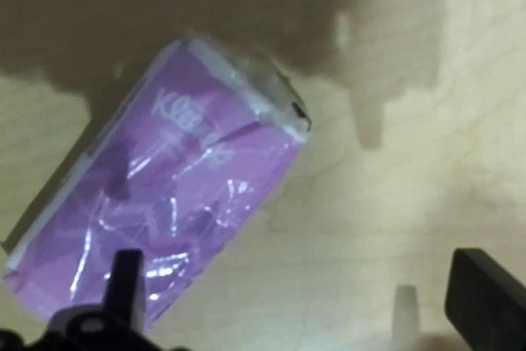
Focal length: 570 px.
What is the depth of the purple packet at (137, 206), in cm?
20.4
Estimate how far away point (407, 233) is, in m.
0.21
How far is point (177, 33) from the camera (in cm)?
20.1
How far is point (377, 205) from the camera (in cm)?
21.2
